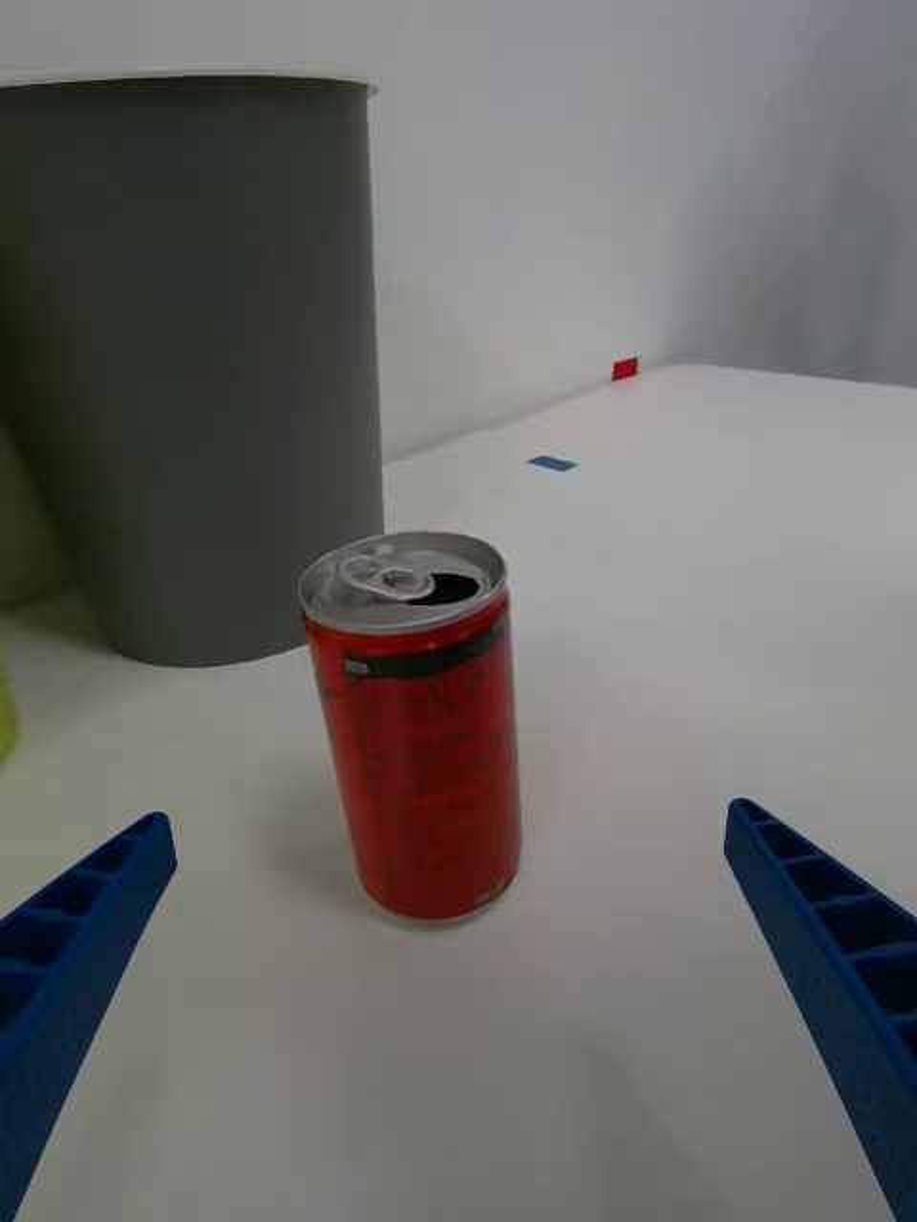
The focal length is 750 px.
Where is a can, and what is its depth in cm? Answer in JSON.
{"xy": [421, 726], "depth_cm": 18.0}
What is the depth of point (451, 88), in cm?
52.7
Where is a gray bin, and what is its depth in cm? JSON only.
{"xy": [190, 363], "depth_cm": 28.2}
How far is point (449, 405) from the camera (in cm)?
62.2
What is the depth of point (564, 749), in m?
0.28
